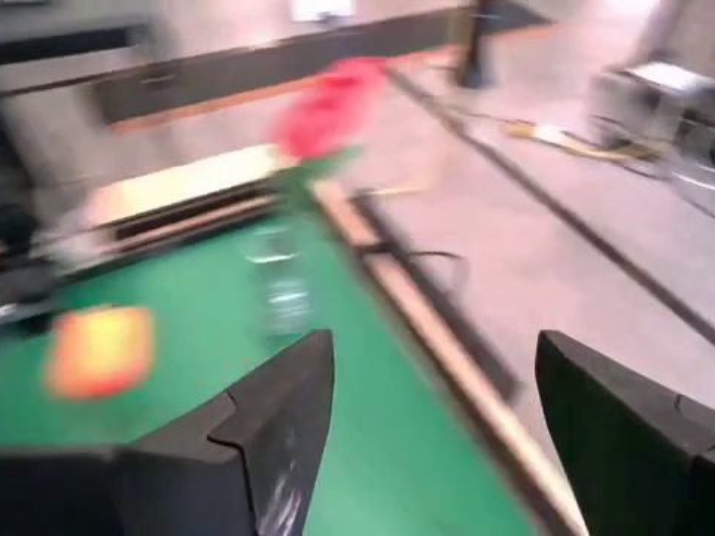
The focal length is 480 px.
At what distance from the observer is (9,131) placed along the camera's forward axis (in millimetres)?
530

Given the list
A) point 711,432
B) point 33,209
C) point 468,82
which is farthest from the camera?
point 468,82

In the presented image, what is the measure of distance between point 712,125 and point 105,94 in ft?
10.218

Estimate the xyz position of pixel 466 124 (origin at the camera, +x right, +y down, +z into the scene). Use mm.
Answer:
(574, -748, 2484)

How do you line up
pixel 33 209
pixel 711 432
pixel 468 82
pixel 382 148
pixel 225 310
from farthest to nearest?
pixel 468 82, pixel 382 148, pixel 225 310, pixel 33 209, pixel 711 432

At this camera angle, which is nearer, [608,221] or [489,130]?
[608,221]

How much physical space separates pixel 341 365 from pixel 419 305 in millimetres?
124

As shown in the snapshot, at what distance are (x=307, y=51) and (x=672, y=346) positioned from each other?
2487 mm

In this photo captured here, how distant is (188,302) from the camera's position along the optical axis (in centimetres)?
62.1

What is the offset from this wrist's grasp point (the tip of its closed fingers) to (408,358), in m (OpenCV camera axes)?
(0.044, 0.088, 0.465)

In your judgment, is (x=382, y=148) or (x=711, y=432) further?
(x=382, y=148)

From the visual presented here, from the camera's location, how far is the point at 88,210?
2.317 feet

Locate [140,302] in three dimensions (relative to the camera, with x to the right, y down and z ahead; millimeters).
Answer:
(-268, 44, 619)

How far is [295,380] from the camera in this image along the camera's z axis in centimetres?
7.9

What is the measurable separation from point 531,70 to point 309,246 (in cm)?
272.8

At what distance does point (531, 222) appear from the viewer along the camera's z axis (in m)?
1.991

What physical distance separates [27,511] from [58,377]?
0.604 meters

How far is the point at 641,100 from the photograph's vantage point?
105.13 inches

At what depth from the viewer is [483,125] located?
8.126ft

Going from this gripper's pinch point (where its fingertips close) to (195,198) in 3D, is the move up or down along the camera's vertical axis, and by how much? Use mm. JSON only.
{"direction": "up", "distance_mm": 121}

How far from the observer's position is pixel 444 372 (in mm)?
558

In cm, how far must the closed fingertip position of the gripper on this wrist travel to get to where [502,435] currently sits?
43.9

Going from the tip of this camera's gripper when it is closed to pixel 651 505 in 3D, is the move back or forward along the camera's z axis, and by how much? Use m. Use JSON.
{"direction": "back", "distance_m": 0.045}

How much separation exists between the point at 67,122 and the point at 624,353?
8.606 ft

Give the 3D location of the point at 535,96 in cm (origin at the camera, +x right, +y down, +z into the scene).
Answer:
(101.5, -97.9, 268.1)

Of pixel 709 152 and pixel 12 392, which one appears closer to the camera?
pixel 12 392

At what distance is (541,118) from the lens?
8.307 ft
